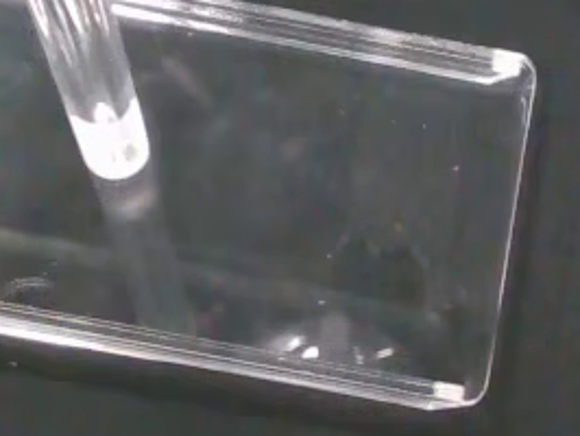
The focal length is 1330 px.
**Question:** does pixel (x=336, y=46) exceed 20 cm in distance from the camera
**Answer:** yes

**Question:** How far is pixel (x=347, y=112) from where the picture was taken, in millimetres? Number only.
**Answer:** 341

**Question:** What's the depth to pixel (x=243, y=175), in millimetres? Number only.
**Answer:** 334

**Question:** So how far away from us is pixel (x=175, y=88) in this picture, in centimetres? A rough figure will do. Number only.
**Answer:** 34

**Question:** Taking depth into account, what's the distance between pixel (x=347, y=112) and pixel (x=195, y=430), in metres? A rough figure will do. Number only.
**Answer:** 0.09

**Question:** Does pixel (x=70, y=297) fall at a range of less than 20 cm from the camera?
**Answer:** no

